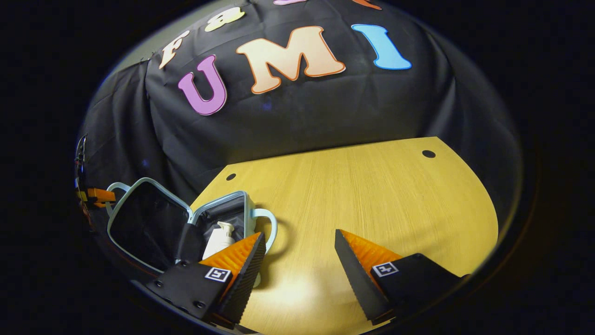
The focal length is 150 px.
the spot at pixel <271, 105> compared to the spot at pixel <329, 76>, nearer - the spot at pixel <329, 76>
spatial distance the spot at pixel <345, 169> to the spot at pixel <387, 110> - 339 mm
line length the spot at pixel <329, 76> to the spot at pixel <188, 254> - 801 mm
the spot at pixel <188, 254> observed depth - 270 mm
the spot at pixel <387, 110> distance from viewpoint - 470 mm
the spot at pixel <345, 169> distance from viewpoint - 507 mm
depth of the spot at pixel <360, 87> - 439 mm
